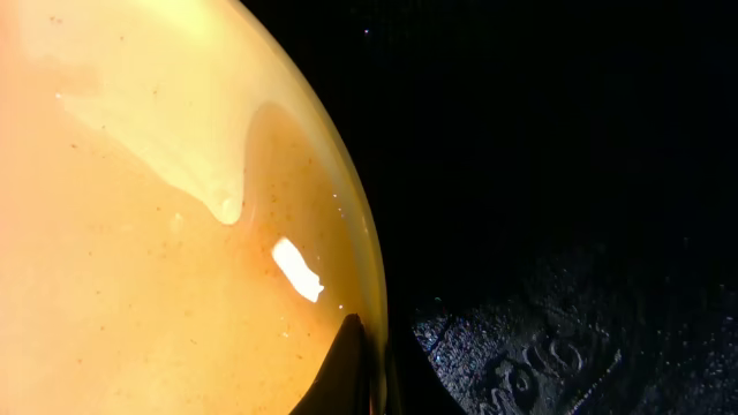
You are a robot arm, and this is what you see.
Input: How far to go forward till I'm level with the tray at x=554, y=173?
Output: 10 millimeters.
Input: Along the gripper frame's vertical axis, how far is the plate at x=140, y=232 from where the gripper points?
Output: Up: 23 millimeters.
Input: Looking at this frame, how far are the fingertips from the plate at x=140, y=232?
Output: 66 millimeters.
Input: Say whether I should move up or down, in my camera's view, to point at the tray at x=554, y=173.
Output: Up.
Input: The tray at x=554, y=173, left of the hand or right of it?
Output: Right.
